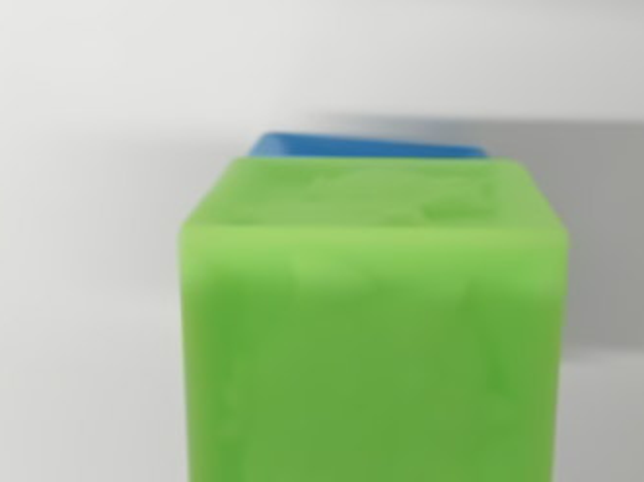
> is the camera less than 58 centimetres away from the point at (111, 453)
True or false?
True.
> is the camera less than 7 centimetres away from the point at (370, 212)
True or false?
False.
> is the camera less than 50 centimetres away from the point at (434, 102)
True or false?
True.
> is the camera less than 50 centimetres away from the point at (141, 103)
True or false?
True.
